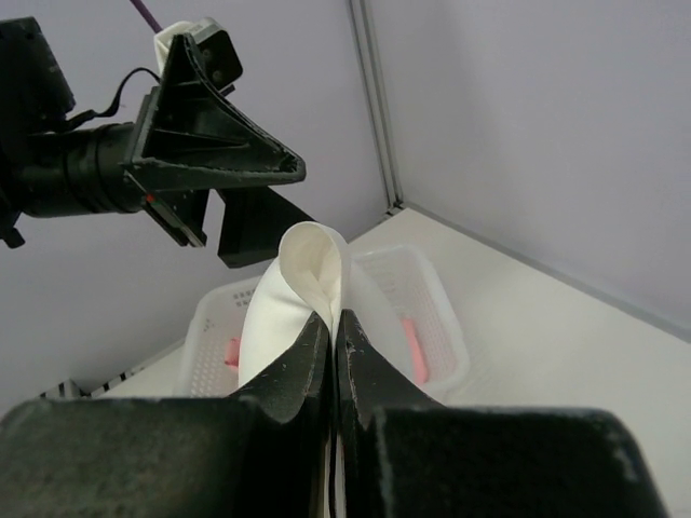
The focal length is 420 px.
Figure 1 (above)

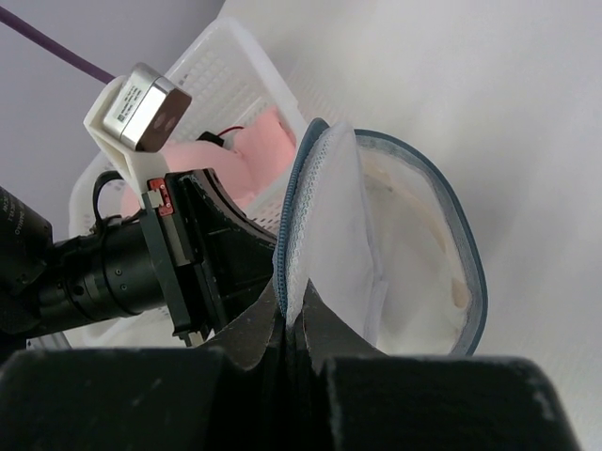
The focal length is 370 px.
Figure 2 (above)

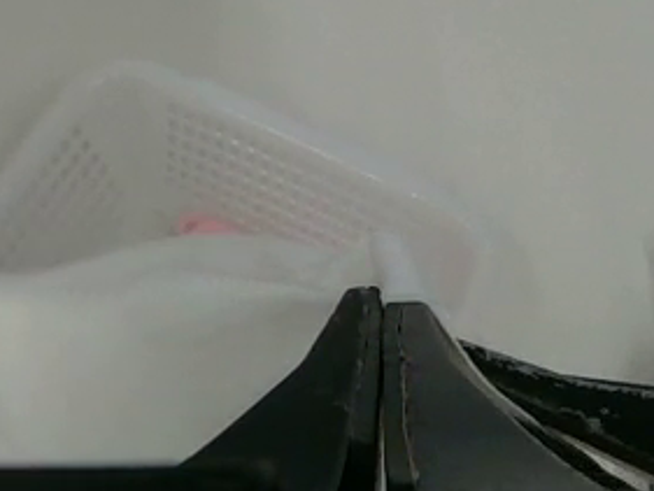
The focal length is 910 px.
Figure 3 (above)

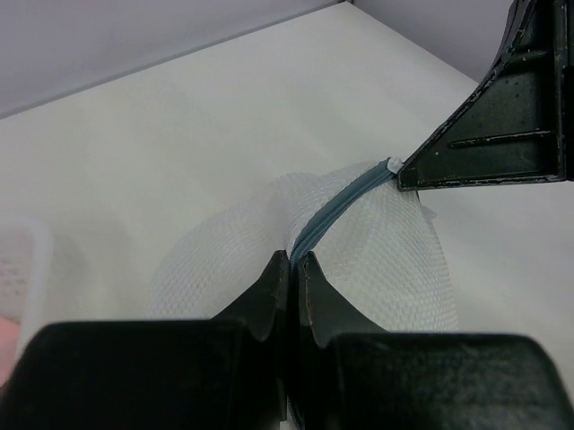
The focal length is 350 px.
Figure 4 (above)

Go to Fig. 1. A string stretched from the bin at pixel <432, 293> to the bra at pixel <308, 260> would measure 16.9 in.
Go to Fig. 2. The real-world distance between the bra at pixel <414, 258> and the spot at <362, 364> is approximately 12.4 in.
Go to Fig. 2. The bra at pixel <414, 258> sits 13.1 in from the camera.
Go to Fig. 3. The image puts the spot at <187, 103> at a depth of 20.8 in.
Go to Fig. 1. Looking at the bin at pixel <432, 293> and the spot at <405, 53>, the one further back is the spot at <405, 53>.
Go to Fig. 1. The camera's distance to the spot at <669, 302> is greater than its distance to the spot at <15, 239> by 11.1 in.
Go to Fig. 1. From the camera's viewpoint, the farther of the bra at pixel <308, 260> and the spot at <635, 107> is the spot at <635, 107>.
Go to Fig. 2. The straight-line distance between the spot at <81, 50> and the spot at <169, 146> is 12.3 in.
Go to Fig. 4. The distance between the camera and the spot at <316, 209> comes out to 6.7 in.
